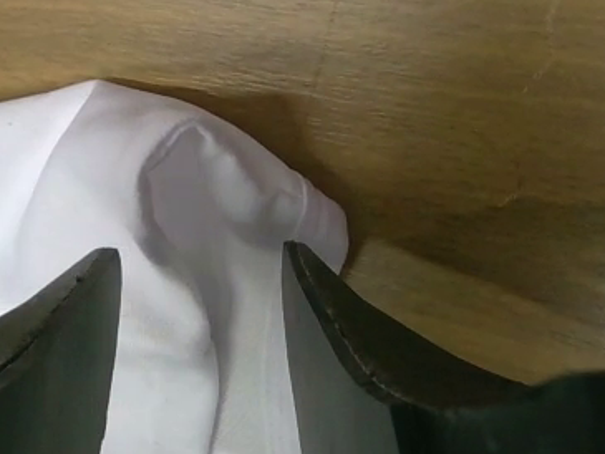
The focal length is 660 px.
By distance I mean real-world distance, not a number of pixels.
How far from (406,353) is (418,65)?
0.077 m

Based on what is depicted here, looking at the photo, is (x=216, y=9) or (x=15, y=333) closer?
(x=15, y=333)

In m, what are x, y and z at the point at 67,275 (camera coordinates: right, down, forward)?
(-0.044, 0.009, 0.121)

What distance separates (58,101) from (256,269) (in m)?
0.073

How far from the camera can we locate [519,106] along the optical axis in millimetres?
140

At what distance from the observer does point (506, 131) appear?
0.143m

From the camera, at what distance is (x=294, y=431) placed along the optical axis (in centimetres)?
19.7

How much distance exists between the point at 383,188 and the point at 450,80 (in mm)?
30

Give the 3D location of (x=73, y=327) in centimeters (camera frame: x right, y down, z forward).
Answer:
(-3.6, 1.6, 10.3)

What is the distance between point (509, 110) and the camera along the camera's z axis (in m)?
0.141

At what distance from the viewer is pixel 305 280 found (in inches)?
4.76

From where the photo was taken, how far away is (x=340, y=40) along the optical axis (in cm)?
14.8

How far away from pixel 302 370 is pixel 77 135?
0.317 feet

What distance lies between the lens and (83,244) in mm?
187

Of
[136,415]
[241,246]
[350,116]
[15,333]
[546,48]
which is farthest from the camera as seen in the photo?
[136,415]

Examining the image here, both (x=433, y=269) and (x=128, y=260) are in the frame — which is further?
(x=128, y=260)

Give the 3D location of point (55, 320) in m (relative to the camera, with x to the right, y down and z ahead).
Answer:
(-0.037, 0.014, 0.096)

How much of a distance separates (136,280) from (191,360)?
0.029 m

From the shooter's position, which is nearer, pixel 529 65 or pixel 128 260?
pixel 529 65

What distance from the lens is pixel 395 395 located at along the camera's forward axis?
0.069 m

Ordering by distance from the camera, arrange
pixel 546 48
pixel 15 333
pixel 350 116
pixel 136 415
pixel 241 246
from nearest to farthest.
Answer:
pixel 15 333
pixel 546 48
pixel 350 116
pixel 241 246
pixel 136 415

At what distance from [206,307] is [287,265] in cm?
3.9

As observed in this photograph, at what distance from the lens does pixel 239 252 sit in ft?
0.577
